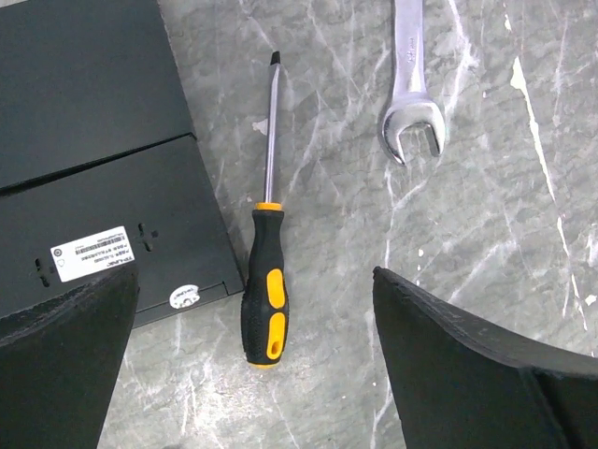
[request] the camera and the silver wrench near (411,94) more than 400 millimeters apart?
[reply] no
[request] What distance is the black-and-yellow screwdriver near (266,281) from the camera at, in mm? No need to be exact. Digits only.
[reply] 244
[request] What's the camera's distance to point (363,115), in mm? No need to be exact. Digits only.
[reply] 273
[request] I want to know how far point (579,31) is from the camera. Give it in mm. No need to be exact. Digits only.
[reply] 289
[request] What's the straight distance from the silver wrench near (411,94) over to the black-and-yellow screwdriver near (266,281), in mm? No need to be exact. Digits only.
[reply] 153
